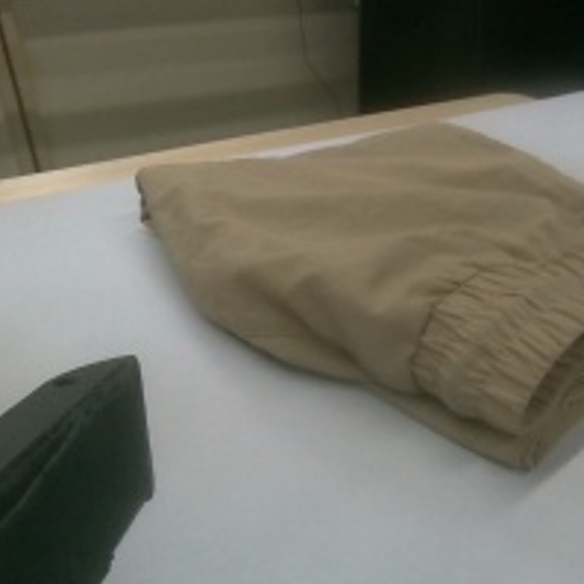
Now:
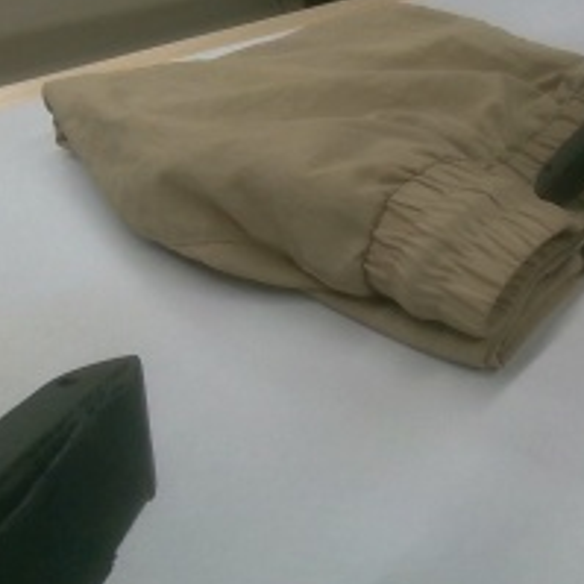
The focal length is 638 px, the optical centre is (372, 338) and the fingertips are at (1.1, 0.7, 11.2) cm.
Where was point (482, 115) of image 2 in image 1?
[535, 230]
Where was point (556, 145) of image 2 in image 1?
out of view
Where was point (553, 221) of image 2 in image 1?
out of view
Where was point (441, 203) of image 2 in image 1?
[480, 311]
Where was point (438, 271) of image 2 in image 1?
[477, 374]
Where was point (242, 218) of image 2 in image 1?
[307, 311]
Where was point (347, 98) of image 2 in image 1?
[412, 209]
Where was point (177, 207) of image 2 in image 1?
[249, 294]
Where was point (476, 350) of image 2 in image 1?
[512, 448]
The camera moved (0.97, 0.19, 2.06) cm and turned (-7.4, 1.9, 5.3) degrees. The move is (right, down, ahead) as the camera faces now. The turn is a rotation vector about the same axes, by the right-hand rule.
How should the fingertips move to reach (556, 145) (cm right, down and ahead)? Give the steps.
In image 1: out of view, so can't triangulate
Estimated depth ≈ 25.8 cm
Right of the camera = (x - centre x) * depth / focal length = (556 - 372) * 25.8 / 638 = 7.4 cm
Down from the camera = (y - centre y) * depth / focal length = (145 - 338) * 25.8 / 638 = -7.8 cm
Offset = (right, down, depth) - fingertips = (7.4, -7.8, 25.8) - (1.1, 0.7, 11.2) = (6.3, -8.5, 14.6) cm
Would closing now pinch that exact spot? no
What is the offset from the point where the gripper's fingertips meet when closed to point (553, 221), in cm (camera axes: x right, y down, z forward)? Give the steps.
In image 1: out of view, so can't triangulate
Estimated depth ≈ 21.3 cm
Right of the camera = (x - centre x) * depth / focal length = (553 - 372) * 21.3 / 638 = 6.0 cm
Down from the camera = (y - centre y) * depth / focal length = (221 - 338) * 21.3 / 638 = -3.9 cm
Offset = (right, down, depth) - fingertips = (6.0, -3.9, 21.3) - (1.1, 0.7, 11.2) = (4.9, -4.6, 10.1) cm
Would closing now pinch that exact spot? no
